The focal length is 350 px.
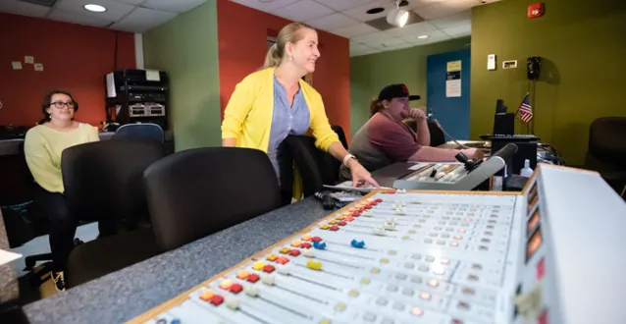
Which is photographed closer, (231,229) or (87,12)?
(231,229)

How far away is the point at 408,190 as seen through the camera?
966mm

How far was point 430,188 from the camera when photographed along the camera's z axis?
1015mm

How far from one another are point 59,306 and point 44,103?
9.62ft

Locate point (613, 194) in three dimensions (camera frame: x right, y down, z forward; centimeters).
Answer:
(47, 5, 54)

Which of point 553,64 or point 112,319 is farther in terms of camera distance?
point 553,64

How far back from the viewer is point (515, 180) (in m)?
1.20

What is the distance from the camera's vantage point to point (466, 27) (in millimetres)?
5508

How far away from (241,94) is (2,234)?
978 millimetres

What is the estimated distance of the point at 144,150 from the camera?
174 centimetres

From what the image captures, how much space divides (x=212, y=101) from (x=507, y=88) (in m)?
3.58

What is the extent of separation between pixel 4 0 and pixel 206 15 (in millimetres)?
2033

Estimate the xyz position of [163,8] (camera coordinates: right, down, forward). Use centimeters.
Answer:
(-174, -178, 401)

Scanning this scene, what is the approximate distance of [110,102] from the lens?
472cm

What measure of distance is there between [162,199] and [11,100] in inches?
181

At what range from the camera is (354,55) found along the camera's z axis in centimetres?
769

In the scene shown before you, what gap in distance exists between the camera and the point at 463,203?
0.80 metres

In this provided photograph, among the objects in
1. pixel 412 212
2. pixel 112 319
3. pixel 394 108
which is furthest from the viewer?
pixel 394 108

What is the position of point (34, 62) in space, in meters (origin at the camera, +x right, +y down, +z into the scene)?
(-3.40, -1.22, 4.22)

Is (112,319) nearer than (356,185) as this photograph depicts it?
Yes

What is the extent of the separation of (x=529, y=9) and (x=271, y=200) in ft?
14.0

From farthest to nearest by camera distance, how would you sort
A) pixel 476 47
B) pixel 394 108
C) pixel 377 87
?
pixel 377 87
pixel 476 47
pixel 394 108

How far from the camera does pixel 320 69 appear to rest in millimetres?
5277
